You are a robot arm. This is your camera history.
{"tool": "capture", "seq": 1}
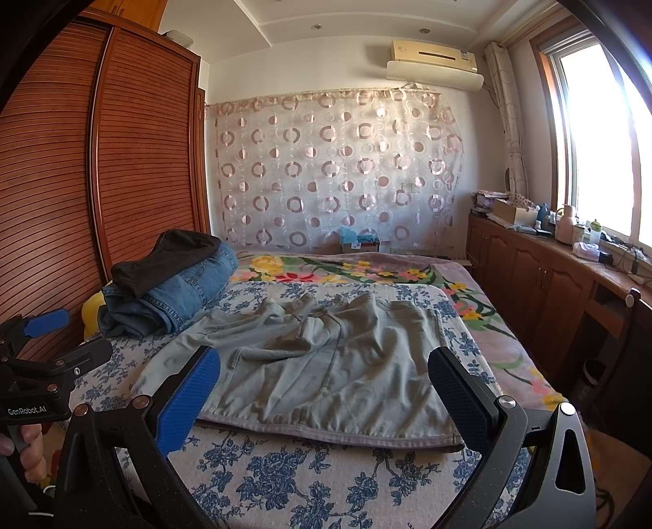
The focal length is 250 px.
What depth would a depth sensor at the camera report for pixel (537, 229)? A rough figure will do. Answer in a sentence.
The depth of pixel (537, 229) is 4 feet.
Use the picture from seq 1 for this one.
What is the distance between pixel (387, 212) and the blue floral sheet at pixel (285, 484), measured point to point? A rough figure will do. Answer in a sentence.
A string stretched from pixel (387, 212) to the blue floral sheet at pixel (285, 484) would measure 7 feet.
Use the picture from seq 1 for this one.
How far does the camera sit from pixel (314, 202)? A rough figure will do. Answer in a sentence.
The depth of pixel (314, 202) is 7 feet.
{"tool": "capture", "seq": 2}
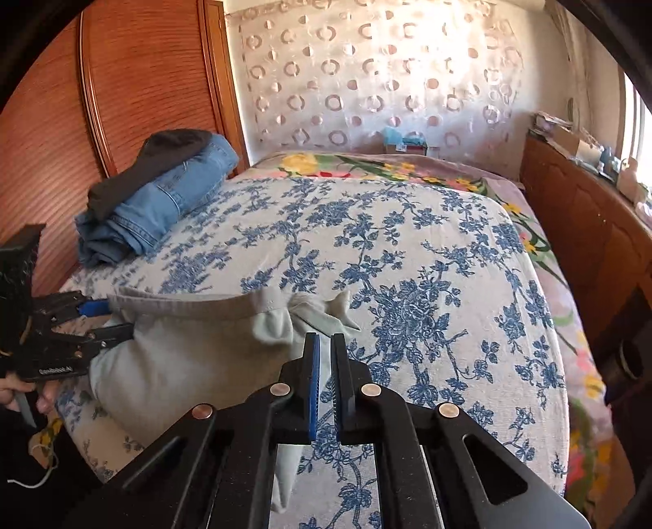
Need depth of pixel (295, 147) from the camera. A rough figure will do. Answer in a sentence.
In camera coordinates, pixel (295, 147) has a depth of 7 feet.
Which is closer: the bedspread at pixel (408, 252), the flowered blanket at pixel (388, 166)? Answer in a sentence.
For the bedspread at pixel (408, 252) versus the flowered blanket at pixel (388, 166), closer to the camera is the bedspread.
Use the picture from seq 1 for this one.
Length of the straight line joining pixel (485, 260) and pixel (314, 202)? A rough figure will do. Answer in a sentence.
Going straight from pixel (485, 260) to pixel (314, 202) covers 5 feet.
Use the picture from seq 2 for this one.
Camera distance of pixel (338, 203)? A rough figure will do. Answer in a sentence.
The depth of pixel (338, 203) is 1 foot.
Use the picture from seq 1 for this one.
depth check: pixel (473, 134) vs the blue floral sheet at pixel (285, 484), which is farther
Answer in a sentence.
Of the pair pixel (473, 134) and the blue floral sheet at pixel (285, 484), the one farther out is pixel (473, 134).
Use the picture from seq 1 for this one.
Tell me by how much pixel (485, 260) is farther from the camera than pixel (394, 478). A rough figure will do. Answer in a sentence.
The distance from the camera to pixel (485, 260) exceeds that to pixel (394, 478) by 5 feet.
